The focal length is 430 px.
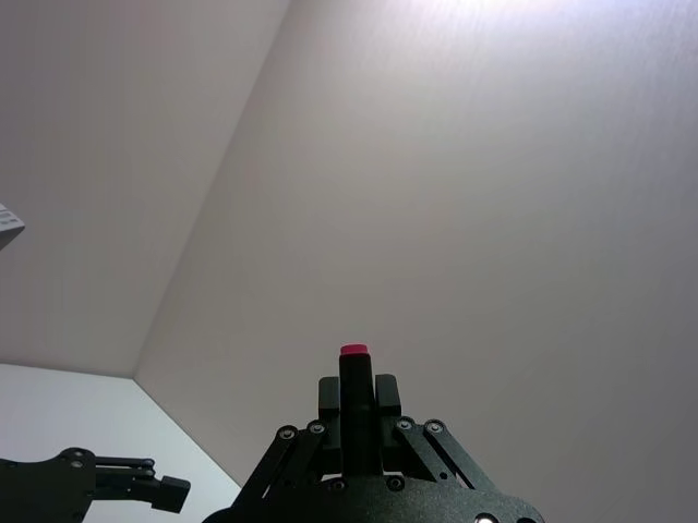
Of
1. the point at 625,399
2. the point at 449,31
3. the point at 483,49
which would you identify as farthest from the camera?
the point at 449,31

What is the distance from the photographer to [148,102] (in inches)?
30.54

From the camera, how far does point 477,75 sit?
59.1cm

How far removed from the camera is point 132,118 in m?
0.764

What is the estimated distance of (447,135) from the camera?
591 mm

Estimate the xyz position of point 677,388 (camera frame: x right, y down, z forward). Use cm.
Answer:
(28.1, 10.8, 36.1)

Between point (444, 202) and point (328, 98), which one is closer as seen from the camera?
point (444, 202)

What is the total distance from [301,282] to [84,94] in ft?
1.574

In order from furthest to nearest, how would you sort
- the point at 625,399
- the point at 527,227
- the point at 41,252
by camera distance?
the point at 41,252, the point at 527,227, the point at 625,399

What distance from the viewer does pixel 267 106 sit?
88.2 cm

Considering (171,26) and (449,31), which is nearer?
(449,31)

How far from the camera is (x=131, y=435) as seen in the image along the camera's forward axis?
64.0 cm

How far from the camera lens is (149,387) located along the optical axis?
0.835m

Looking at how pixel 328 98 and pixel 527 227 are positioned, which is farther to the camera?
pixel 328 98

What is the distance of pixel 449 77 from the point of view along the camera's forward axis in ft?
2.025

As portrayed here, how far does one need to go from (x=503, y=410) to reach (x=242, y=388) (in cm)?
40.5

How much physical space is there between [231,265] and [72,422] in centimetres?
34.1

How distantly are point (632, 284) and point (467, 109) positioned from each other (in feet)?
1.018

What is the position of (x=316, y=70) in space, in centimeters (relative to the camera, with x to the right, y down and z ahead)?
(-5.7, -36.5, 81.5)

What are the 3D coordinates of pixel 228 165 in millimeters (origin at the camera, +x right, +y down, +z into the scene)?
(-251, -206, 910)

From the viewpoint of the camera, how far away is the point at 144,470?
26.8 cm

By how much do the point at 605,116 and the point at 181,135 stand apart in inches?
28.02

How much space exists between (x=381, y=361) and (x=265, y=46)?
0.715 meters
